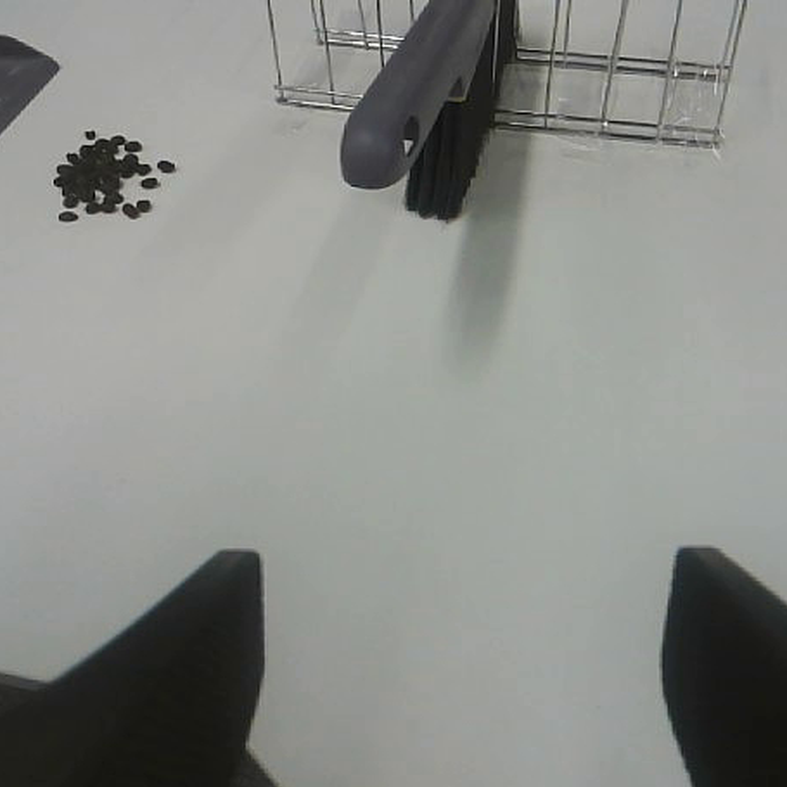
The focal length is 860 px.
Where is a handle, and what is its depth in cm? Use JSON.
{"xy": [429, 70], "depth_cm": 38.7}
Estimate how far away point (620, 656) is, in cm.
35.0
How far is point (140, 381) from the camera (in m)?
0.45
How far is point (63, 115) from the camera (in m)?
0.59
